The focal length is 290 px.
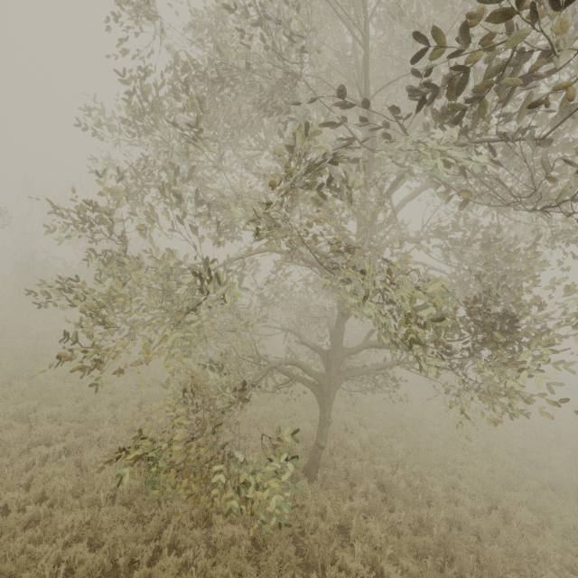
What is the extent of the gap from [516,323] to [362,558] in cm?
626

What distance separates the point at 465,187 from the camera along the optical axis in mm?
6949

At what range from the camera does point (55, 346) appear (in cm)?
1470

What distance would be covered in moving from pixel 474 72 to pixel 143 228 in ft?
19.2

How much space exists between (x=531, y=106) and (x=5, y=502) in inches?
425

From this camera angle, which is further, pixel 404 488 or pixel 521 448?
pixel 521 448

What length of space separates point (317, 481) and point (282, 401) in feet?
17.1

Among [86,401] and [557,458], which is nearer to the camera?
[86,401]

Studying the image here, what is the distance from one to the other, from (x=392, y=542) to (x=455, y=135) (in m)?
8.77

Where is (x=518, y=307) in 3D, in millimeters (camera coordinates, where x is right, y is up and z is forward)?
(4250, -342, 5344)

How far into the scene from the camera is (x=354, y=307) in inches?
199

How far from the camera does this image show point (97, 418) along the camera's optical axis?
9859mm

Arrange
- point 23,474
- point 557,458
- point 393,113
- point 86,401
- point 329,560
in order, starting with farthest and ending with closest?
point 557,458, point 86,401, point 23,474, point 329,560, point 393,113

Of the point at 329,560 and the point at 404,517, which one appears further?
the point at 404,517

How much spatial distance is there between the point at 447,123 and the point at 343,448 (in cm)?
1068

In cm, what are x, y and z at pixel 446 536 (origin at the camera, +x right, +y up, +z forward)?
(413, -649, 757)

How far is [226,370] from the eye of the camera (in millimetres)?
6602

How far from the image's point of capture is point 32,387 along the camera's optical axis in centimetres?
1044

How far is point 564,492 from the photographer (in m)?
10.7

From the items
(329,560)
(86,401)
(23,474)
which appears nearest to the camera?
(329,560)

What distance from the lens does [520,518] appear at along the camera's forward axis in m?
8.82

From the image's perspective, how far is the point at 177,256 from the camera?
20.0ft

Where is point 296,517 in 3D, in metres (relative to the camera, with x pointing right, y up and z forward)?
(0.20, -6.02, 7.63)
